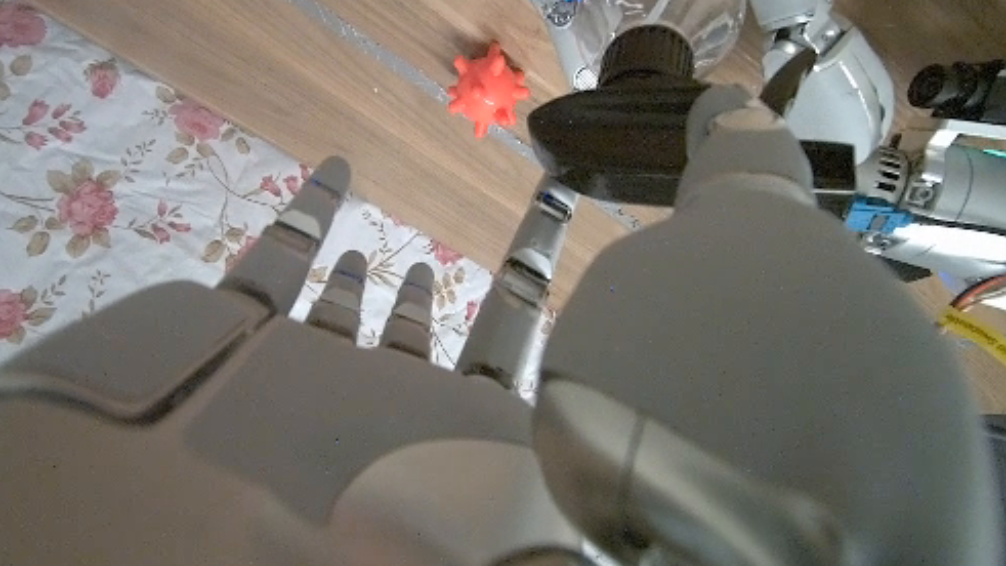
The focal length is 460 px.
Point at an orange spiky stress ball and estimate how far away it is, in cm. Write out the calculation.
Pixel: (486, 93)
Endpoints: (461, 112), (512, 68)
Apparent size = √((512 − 461)² + (112 − 68)²) = 67 px
Actual size ≈ 5.1 cm
Depth = focal length × actual size ÷ apparent size = 460 × 5.1 ÷ 67 = 35.0 cm
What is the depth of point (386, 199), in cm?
64.1
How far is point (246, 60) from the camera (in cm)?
48.2
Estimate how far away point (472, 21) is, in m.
0.360
